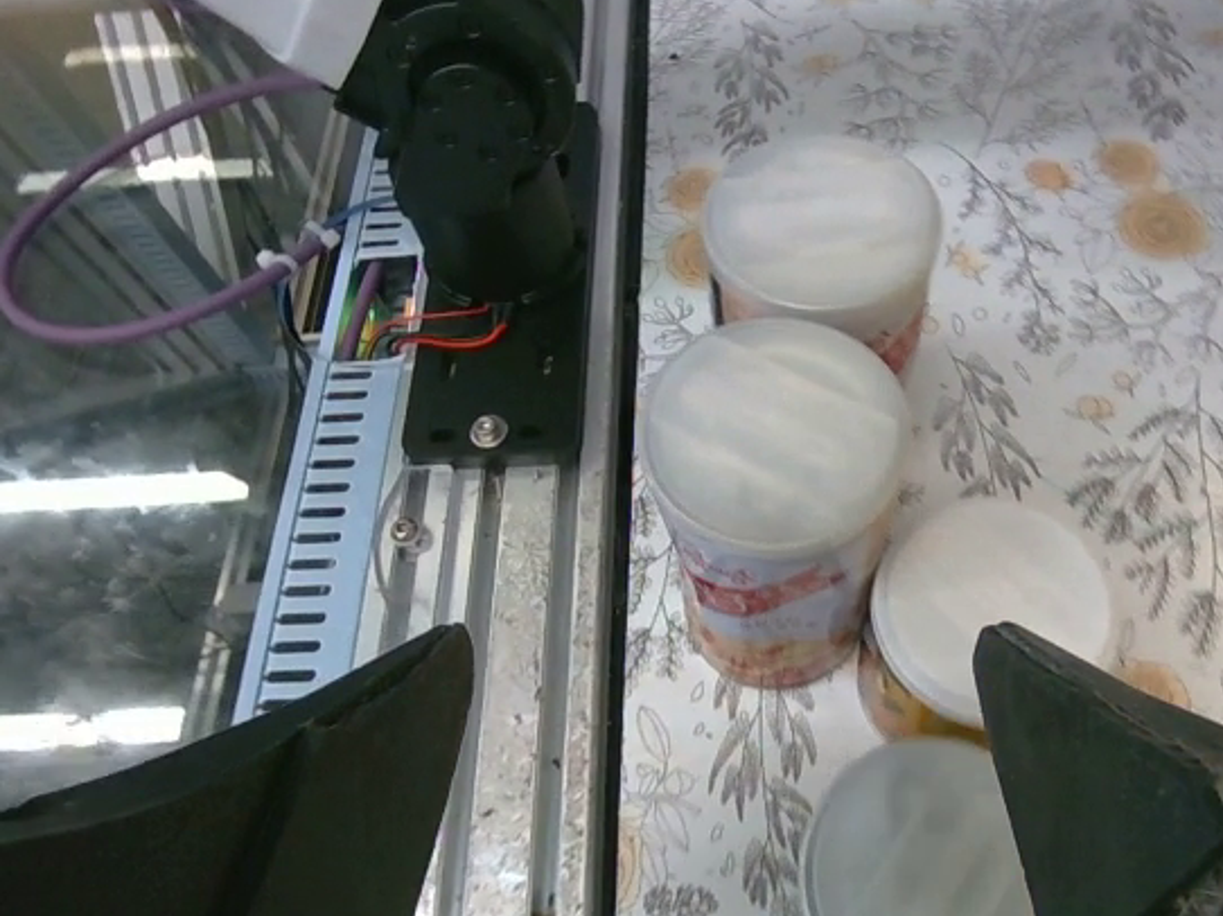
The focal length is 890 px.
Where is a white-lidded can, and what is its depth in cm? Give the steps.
Location: (820, 224)
Edges: (706, 209), (930, 270)
Apparent span = √((930 - 706)² + (270 - 209)²) = 232 px
Real span ≈ 6.4 cm
Depth = focal length · real span / apparent span = 890 · 6.4 / 232 = 24.6 cm
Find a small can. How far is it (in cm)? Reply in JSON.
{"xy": [984, 562], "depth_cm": 24.3}
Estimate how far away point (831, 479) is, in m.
0.204
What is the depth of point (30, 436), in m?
0.365
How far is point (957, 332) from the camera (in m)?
0.370
